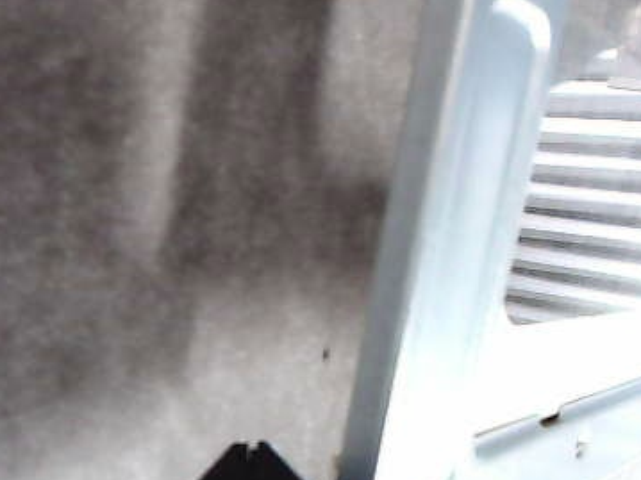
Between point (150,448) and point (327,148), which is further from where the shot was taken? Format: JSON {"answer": "point (327,148)"}
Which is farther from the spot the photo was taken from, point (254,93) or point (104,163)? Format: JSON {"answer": "point (254,93)"}
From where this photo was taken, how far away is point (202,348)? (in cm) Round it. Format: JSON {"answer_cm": 15}
